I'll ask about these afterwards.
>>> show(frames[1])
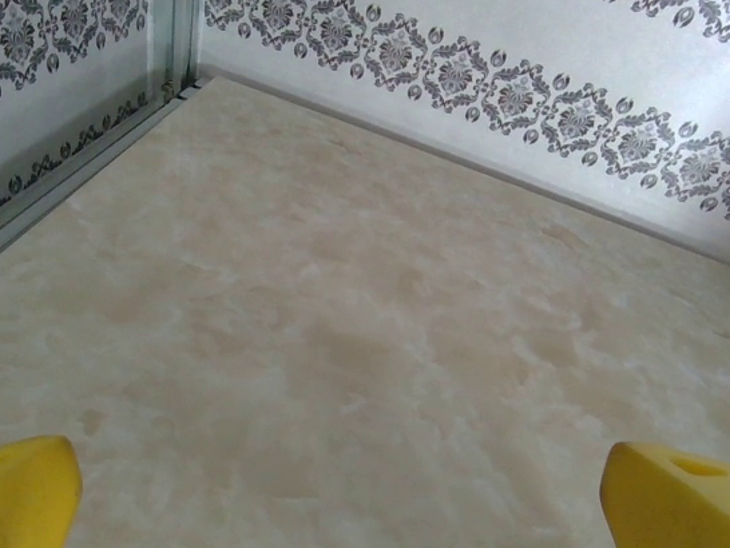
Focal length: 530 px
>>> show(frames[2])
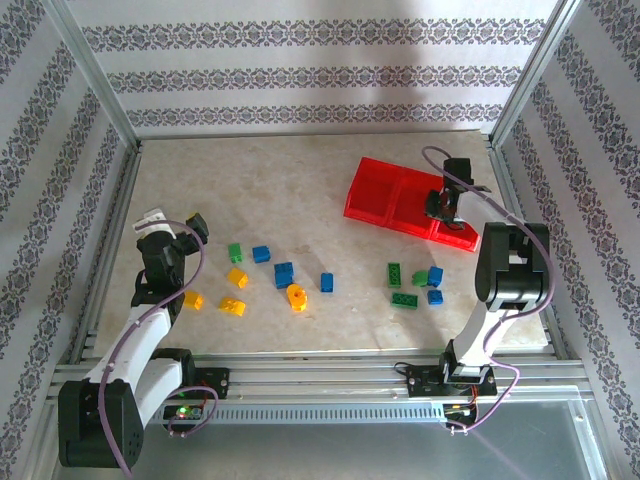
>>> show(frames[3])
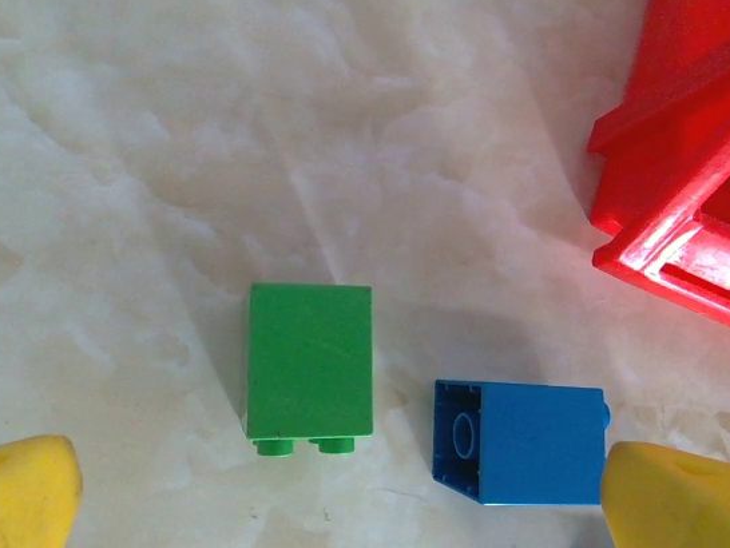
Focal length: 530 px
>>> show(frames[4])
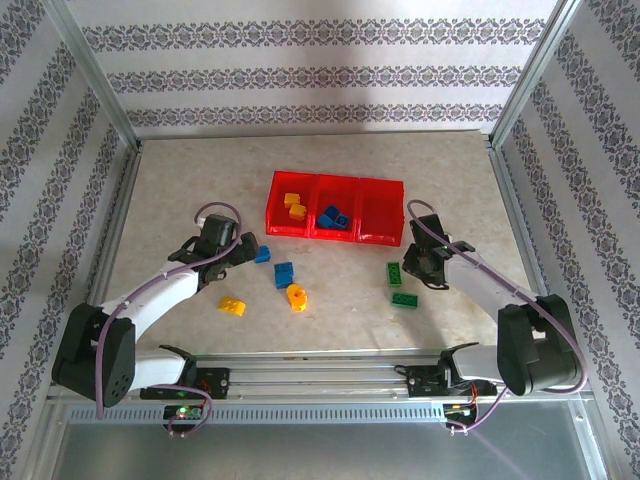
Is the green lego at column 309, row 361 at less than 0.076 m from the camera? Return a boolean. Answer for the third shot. false
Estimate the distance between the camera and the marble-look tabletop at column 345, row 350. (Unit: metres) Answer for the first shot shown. Looks like 0.324 m.
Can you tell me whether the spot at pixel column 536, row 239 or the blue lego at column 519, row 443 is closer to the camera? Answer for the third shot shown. The nearer one is the blue lego at column 519, row 443.
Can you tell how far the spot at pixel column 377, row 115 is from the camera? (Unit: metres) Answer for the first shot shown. 0.534 m, roughly.
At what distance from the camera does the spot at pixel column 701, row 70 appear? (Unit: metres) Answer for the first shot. It's roughly 0.441 m from the lens.
